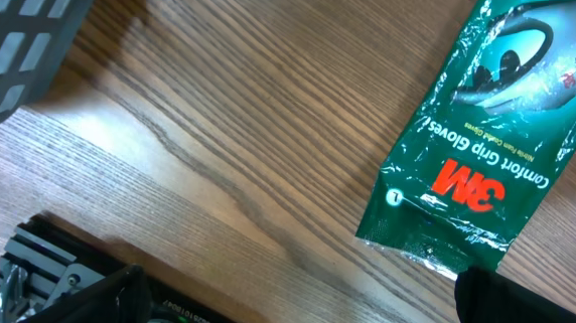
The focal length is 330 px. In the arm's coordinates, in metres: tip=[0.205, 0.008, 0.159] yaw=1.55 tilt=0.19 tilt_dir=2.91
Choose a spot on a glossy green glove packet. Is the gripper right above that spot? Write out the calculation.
Glossy green glove packet: pixel (534, 70)
Where the gripper would land: (298, 150)
Gap right in the image ≈ 0.171 m
Gap up in the image ≈ 0.065 m
Image right, in the arm's axes = (cos(yaw), sin(yaw)) = (cos(1.55), sin(1.55)) = (0.021, 1.000)
Image up, in the arm's axes = (-sin(yaw), cos(yaw)) = (-1.000, 0.021)
Move = gap right · image right + gap up · image up = 0.171 · (0.021, 1.000) + 0.065 · (-1.000, 0.021) = (-0.061, 0.172) m
New position = tip + move = (0.205, 0.008) + (-0.061, 0.172) = (0.144, 0.180) m
Distance to move = √((-0.061)² + 0.172²) = 0.182 m
Lined up (within 0.02 m)? 0.182 ≥ 0.02, so no
